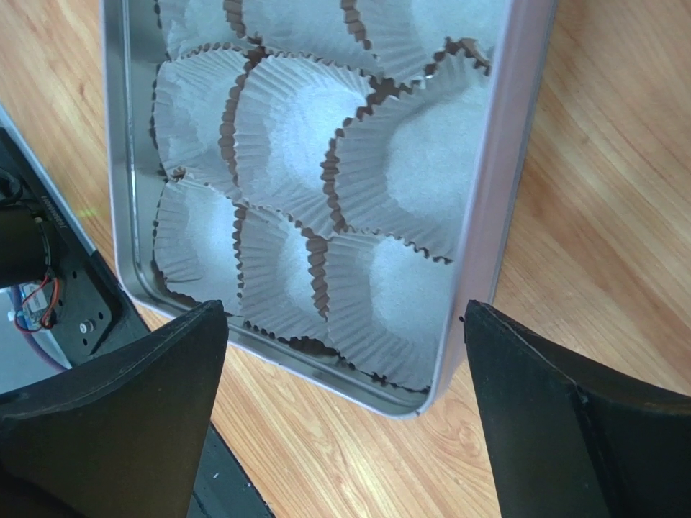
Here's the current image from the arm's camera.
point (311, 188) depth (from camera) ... 8 in
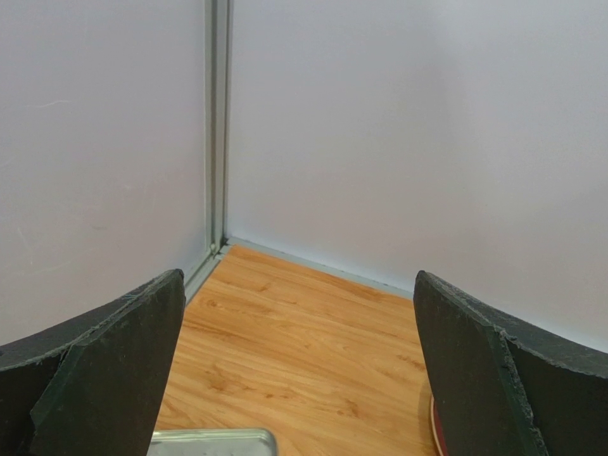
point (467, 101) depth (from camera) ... 22 in
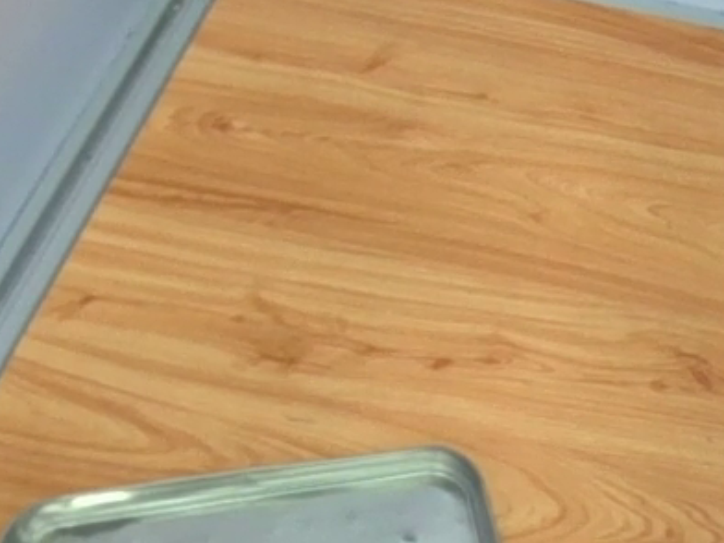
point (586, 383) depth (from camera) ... 20 in
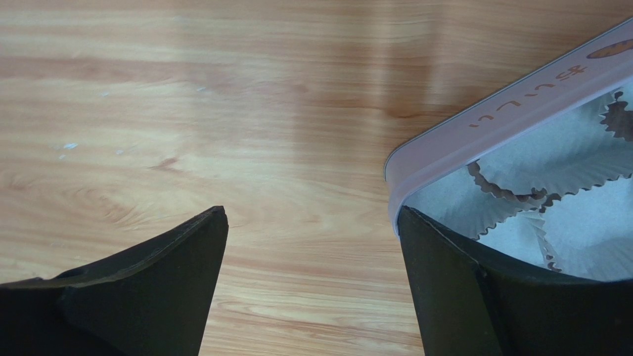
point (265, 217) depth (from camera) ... 9 in
